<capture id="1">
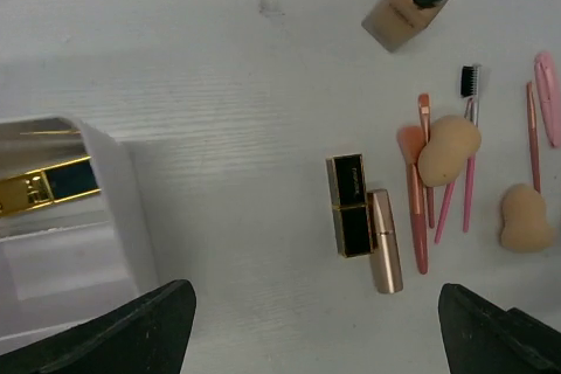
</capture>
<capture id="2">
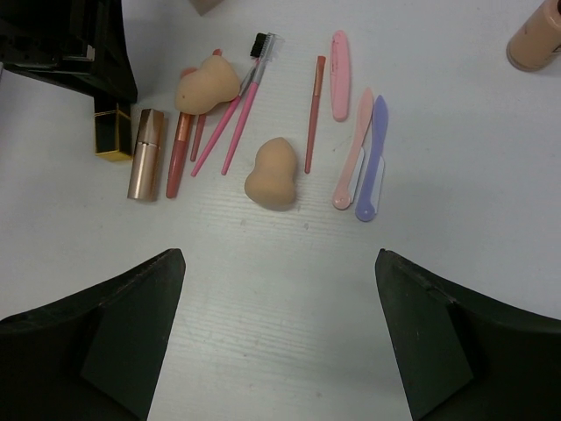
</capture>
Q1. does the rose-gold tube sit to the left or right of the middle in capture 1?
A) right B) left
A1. A

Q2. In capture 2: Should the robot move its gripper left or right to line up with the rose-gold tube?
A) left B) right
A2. A

